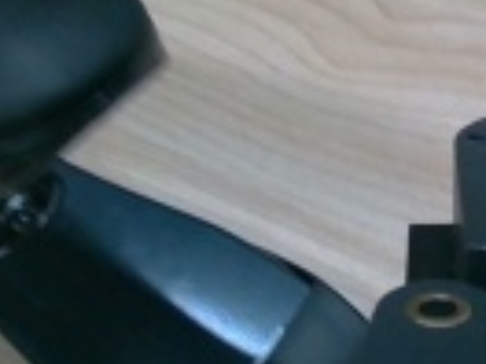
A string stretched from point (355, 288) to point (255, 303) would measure 2.5 centimetres.
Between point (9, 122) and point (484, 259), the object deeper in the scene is point (9, 122).
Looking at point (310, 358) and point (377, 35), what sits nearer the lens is point (310, 358).
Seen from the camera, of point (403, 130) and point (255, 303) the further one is point (403, 130).
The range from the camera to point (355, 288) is 18.6 centimetres.
